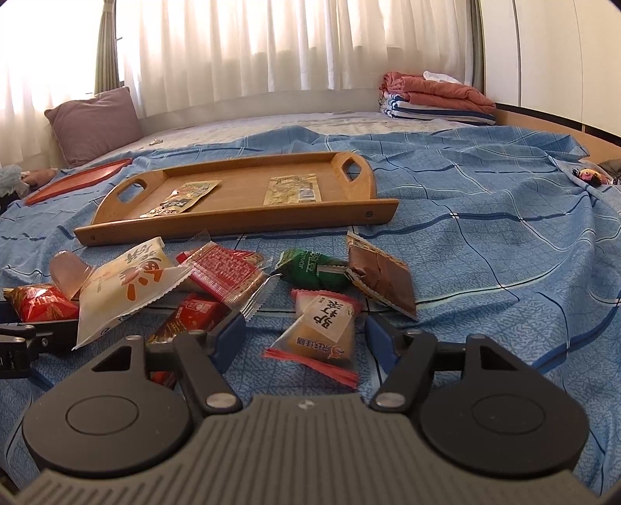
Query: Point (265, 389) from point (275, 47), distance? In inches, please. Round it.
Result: approx. 67 inches
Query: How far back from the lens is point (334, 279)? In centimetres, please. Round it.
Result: approx. 19 centimetres
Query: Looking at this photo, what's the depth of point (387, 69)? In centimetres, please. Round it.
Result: approx. 142 centimetres
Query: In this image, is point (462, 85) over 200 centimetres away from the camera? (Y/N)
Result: N
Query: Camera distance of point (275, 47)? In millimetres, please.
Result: approx. 1346 millimetres
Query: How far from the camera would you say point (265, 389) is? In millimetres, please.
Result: approx. 128 millimetres
